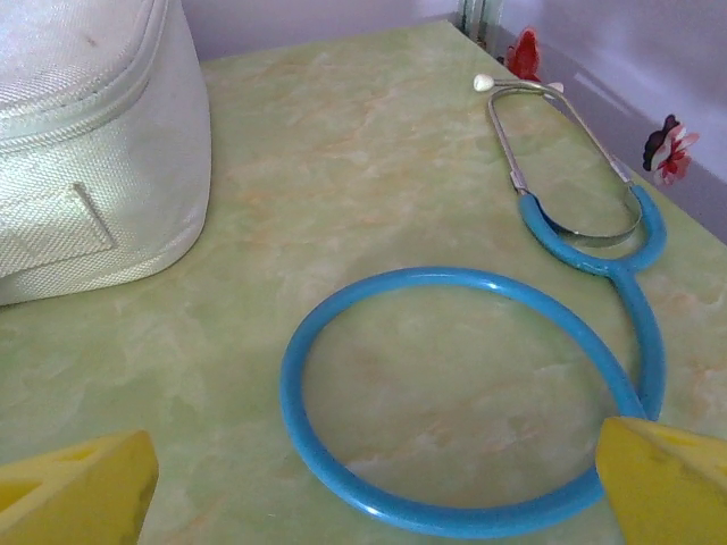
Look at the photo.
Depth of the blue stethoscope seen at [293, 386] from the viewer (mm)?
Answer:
172
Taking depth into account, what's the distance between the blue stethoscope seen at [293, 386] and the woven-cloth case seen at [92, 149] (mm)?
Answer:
117
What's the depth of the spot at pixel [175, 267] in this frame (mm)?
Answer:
221
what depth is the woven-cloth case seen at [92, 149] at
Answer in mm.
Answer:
163
